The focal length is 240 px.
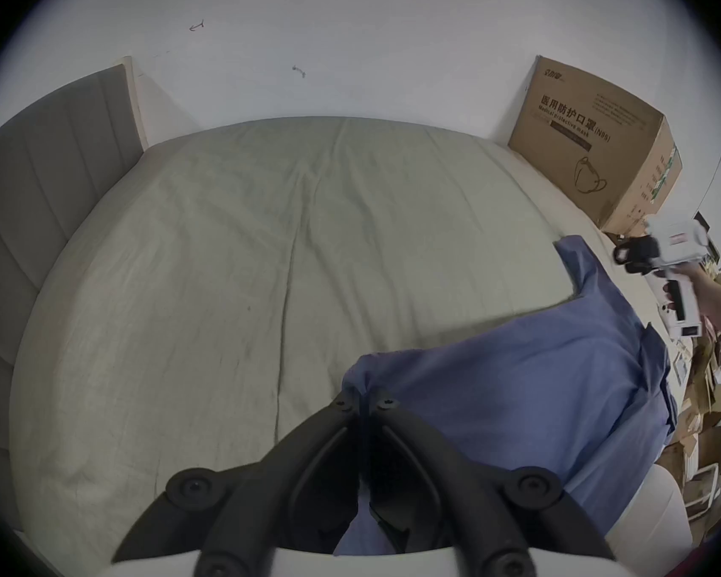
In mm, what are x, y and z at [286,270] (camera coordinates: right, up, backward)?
(-81, 19, -257)

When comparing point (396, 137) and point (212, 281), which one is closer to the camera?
point (212, 281)

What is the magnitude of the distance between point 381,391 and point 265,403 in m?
0.13

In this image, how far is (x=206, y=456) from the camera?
0.448 ft

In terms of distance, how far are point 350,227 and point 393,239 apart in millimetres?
59

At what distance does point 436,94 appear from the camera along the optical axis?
684mm

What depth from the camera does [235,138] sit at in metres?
0.52

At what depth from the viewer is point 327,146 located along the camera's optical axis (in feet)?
1.61

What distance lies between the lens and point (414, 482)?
57 millimetres

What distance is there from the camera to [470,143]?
2.296 ft

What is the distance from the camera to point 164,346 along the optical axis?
18.5 centimetres

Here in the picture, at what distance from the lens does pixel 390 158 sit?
481 mm

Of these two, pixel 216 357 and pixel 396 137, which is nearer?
pixel 216 357

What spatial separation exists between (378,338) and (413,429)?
0.489ft

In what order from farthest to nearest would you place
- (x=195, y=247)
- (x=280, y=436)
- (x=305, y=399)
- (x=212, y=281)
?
(x=195, y=247) → (x=212, y=281) → (x=305, y=399) → (x=280, y=436)

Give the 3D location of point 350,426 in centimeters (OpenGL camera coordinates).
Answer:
(-0.4, -5.1, -8.0)

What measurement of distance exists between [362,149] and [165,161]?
52.7 centimetres

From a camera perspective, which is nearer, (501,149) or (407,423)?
(407,423)

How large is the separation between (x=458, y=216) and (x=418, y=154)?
26.2cm

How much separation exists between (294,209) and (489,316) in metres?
0.29

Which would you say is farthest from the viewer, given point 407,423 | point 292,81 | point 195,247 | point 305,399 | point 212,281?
point 292,81

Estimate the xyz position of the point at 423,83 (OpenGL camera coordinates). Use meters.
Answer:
(0.225, 0.739, -0.646)

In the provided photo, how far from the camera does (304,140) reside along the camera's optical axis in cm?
51.5
